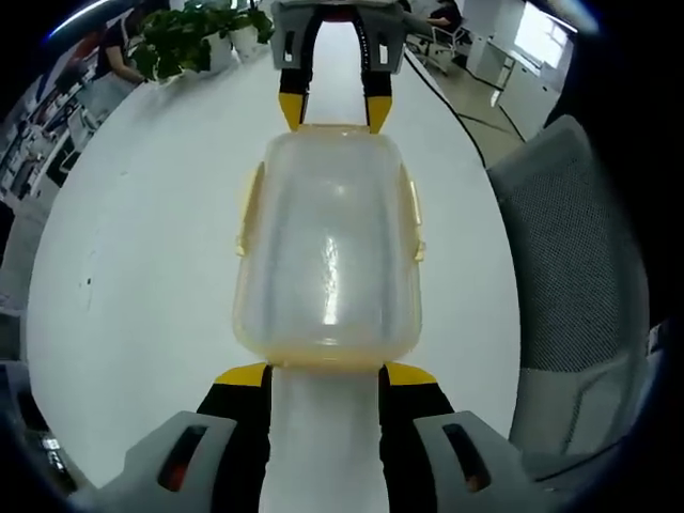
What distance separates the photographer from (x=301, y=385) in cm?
16.7

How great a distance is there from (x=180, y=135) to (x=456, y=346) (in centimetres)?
50.3

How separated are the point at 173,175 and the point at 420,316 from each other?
1.179 ft

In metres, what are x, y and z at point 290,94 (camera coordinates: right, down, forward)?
(-0.038, -0.138, 0.152)

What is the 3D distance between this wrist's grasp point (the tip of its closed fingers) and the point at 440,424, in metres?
0.08

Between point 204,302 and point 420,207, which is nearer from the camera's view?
point 204,302

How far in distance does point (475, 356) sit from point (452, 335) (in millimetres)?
36

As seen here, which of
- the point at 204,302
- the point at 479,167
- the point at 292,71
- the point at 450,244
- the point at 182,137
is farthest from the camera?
the point at 182,137

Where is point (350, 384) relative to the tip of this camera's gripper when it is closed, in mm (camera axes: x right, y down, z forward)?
(15, 54, 43)

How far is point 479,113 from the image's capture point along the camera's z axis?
5.164 feet

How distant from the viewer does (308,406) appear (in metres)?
0.16

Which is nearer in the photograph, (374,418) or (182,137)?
(374,418)

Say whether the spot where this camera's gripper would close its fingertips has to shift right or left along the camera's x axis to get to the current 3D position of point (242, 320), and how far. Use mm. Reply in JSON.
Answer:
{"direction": "left", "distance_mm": 78}

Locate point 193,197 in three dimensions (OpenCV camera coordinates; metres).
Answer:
(-0.175, -0.076, 0.234)

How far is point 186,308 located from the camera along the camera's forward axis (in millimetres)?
188

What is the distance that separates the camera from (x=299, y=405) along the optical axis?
0.525ft

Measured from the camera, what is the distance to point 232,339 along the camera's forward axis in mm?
179

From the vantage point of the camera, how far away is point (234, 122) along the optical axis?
0.28 metres

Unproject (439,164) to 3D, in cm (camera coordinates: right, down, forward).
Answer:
(13.6, -12.3, 25.3)

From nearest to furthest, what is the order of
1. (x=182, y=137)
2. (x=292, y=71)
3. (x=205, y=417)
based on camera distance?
(x=205, y=417)
(x=292, y=71)
(x=182, y=137)

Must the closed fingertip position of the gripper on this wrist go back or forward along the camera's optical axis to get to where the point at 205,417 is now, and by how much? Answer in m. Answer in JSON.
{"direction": "back", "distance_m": 0.070}

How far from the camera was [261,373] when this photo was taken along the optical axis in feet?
0.31

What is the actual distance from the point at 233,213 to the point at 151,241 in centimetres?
12.4

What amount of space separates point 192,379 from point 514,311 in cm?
34.1

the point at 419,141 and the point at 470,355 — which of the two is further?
the point at 419,141

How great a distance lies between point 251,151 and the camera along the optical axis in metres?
0.26

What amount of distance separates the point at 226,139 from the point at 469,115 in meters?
2.24
